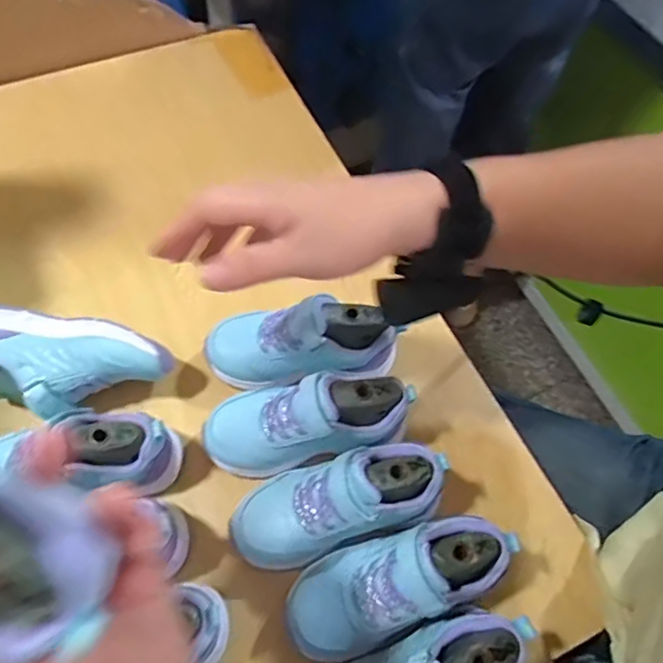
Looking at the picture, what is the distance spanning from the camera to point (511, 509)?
1.551ft

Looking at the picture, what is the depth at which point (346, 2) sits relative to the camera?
1.14 m

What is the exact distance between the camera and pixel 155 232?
595mm

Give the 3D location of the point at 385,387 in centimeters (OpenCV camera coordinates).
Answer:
(4.2, 4.5, 44.5)

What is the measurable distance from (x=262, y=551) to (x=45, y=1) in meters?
0.65

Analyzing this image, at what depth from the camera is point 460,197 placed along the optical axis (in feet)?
1.07

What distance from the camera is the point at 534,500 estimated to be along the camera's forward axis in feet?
1.57

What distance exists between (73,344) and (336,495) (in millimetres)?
250

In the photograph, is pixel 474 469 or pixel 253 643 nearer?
pixel 253 643

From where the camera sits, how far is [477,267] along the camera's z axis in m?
0.36

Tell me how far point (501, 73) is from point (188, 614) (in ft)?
2.75

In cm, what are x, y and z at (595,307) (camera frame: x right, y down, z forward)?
(25.5, -2.3, 55.3)

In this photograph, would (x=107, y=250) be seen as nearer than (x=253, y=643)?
No

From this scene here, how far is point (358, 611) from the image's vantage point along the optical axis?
0.39 m

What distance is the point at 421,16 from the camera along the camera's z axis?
0.76 metres

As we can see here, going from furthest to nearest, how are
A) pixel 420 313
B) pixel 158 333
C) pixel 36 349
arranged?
pixel 158 333
pixel 36 349
pixel 420 313

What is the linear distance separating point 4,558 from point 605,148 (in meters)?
0.36

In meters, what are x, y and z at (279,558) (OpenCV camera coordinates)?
(-0.040, 0.172, 0.418)

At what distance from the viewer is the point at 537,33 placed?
0.83m

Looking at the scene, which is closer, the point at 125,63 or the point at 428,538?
the point at 428,538

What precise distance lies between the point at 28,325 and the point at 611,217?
0.44 m

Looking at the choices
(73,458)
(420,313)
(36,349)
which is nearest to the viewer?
(420,313)

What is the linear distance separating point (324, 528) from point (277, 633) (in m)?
0.10
